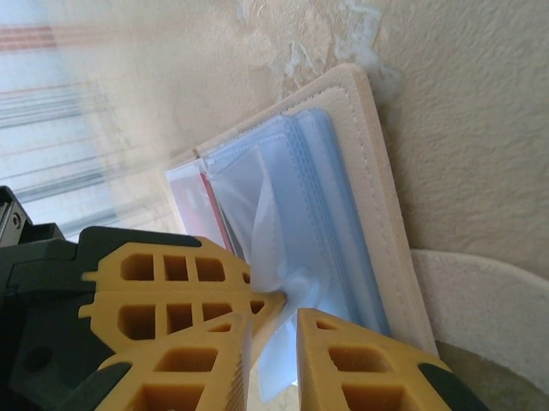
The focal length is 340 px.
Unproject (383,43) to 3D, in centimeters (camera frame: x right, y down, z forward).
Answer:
(2.1, -3.1, 6.5)

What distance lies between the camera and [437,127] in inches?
2.41

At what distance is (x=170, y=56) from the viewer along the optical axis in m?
0.15

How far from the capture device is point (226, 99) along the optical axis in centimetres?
12.3

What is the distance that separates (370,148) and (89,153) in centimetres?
59.2

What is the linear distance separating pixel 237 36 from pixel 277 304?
0.09 meters

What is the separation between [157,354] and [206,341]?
0.01 meters

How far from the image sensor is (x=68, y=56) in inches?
16.65

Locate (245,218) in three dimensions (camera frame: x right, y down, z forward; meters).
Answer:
(-0.010, 0.006, 0.127)

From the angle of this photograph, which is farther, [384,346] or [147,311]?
[147,311]

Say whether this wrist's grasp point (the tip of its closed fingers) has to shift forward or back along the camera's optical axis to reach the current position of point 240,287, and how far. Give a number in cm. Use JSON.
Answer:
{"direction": "forward", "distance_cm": 2.0}

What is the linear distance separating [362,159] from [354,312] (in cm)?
4.0

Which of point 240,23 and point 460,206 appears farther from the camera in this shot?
point 240,23

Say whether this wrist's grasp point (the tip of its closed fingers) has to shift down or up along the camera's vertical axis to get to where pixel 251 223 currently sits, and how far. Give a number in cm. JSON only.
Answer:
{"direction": "up", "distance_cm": 2.7}

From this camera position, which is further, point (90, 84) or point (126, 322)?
point (90, 84)

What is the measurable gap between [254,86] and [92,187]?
550mm

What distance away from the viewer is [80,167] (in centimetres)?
55.6

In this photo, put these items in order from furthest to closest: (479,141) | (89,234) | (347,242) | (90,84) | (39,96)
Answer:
1. (39,96)
2. (90,84)
3. (89,234)
4. (347,242)
5. (479,141)

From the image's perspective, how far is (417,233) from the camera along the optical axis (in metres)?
0.07

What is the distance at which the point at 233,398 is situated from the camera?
6.5cm

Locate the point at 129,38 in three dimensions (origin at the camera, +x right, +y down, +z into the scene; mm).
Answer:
(-82, -95, 192)

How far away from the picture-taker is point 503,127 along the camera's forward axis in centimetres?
5.3

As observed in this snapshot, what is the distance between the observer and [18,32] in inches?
19.59

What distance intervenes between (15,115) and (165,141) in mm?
460

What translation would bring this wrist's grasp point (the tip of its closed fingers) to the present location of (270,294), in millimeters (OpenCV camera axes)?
(-1, -3, 20)

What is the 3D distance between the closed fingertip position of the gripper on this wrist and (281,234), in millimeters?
27

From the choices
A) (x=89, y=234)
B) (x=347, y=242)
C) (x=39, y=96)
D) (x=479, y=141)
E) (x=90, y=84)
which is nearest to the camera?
(x=479, y=141)
